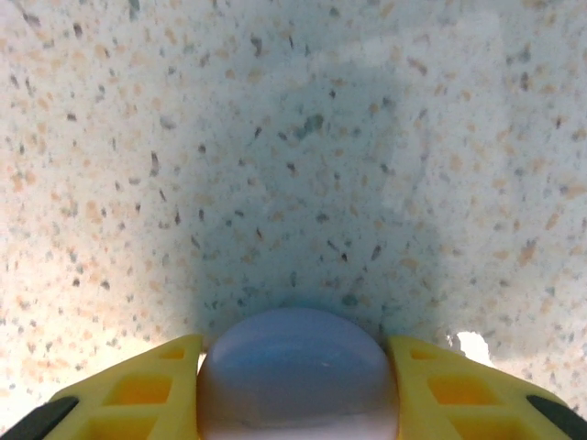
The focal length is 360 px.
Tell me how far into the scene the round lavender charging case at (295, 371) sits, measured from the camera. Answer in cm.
7.2 centimeters
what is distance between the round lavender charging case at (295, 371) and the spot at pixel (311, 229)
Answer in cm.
3.3 centimeters
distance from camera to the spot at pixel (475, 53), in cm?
7.4 centimeters
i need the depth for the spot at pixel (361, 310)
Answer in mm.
92 millimeters
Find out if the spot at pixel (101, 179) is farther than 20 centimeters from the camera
nope
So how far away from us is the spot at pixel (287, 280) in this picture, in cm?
9.2 centimeters
